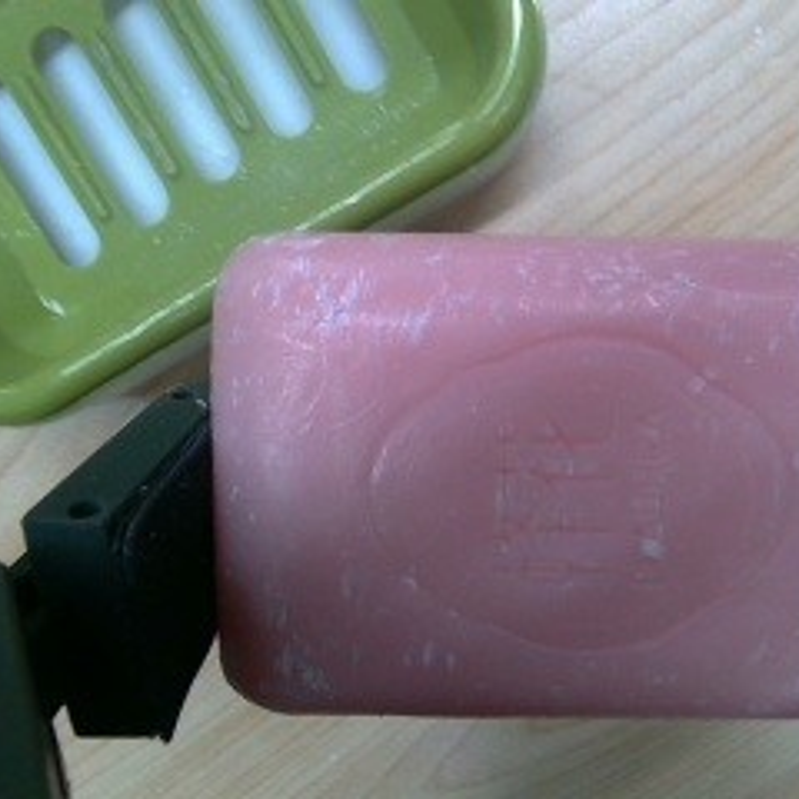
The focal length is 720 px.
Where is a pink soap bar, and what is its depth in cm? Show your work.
Position in the image: (574, 444)
Opposite edges: (568, 713), (578, 241)
Size in pixels = √((578 − 568)² + (713 − 241)²) = 472 px
Physical size ≈ 4.8 cm
Distance = focal length × physical size / size in pixels = 720 × 4.8 / 472 = 7.3 cm
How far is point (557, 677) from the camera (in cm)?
7.4
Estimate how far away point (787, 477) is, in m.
0.07
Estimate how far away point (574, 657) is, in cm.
7.3
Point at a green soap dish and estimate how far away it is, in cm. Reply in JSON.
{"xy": [41, 151], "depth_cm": 14.4}
